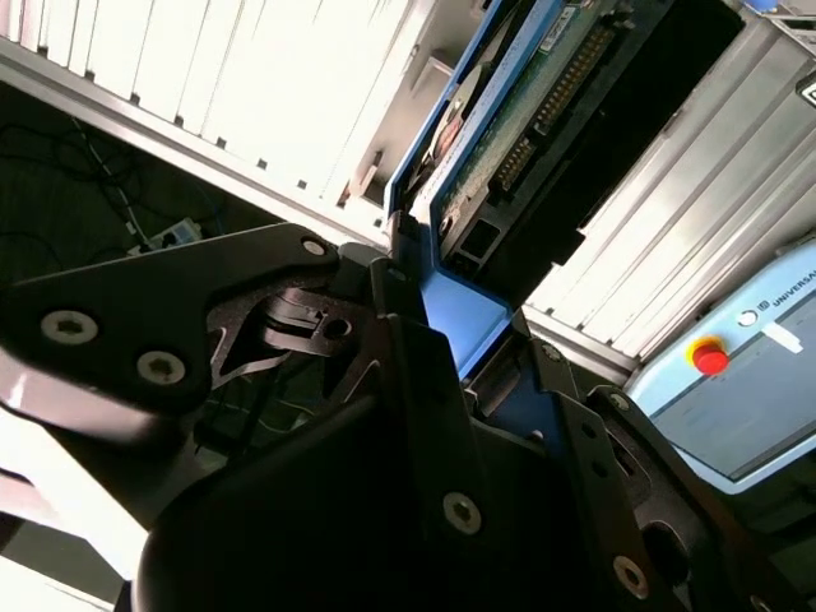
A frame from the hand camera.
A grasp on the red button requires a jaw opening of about 32 mm.
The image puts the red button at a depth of 477 mm.
